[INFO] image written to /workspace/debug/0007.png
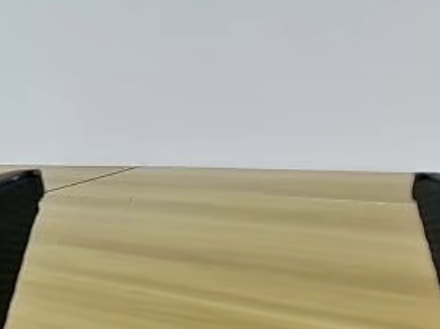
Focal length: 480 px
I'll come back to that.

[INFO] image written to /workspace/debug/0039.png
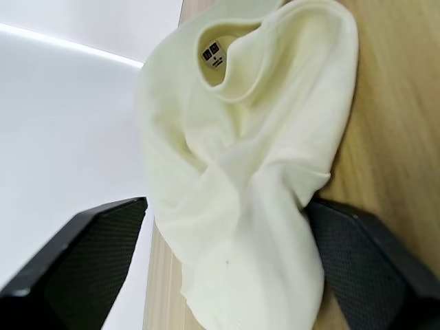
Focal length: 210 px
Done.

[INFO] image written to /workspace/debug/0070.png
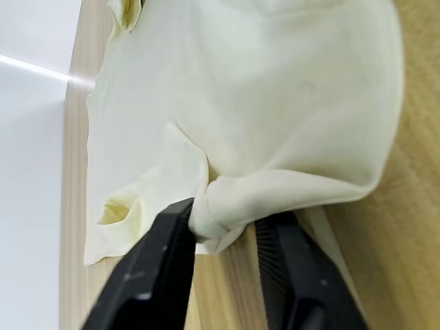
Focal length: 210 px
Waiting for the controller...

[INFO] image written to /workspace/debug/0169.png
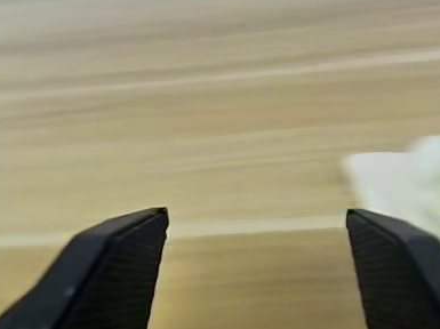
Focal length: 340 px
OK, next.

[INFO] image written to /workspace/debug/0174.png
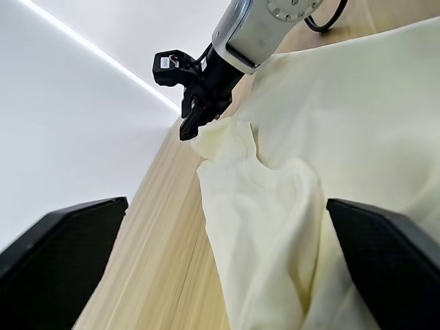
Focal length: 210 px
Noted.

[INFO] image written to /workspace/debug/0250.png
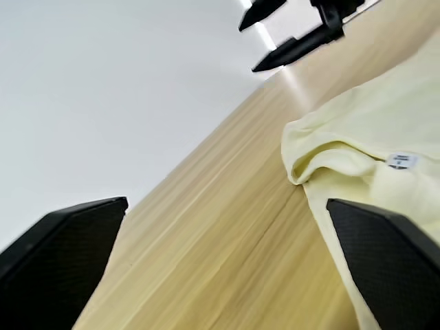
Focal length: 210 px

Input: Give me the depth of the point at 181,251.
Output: Around 27.5 cm.
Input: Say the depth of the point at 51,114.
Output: Around 51.2 cm.
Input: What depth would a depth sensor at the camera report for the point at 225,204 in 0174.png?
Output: Around 22.9 cm.
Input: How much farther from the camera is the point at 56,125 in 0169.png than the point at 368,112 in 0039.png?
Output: 14.2 cm.
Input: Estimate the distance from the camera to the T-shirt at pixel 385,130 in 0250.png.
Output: Around 19.9 cm.
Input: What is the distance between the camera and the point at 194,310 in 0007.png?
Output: Around 33.4 cm.
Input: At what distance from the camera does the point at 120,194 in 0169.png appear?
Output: Around 17.6 cm.
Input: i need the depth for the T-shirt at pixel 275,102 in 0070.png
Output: Around 9.5 cm.
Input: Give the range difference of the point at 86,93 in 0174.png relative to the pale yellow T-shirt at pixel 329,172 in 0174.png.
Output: Around 54.4 cm.
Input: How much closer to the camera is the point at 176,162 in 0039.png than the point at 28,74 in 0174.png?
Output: 45.9 cm.
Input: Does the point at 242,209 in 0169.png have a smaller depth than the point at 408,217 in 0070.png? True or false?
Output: False.
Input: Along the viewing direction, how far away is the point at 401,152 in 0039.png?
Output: Around 7.3 cm.
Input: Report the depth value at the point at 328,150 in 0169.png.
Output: Around 17.3 cm.
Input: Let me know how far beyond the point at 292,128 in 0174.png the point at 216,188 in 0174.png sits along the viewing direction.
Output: Around 3.9 cm.
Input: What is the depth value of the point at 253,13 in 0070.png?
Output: Around 10.0 cm.
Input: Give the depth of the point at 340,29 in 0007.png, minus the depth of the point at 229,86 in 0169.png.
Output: 36.8 cm.
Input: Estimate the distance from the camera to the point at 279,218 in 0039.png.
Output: Around 8.3 cm.
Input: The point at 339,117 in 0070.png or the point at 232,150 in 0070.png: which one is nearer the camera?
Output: The point at 339,117 in 0070.png.
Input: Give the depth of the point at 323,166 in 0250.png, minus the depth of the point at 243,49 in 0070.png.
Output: 9.1 cm.
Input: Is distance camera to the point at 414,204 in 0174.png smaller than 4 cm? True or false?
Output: False.
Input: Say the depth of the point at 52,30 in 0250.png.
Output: Around 50.1 cm.
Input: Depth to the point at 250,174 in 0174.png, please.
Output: Around 22.6 cm.
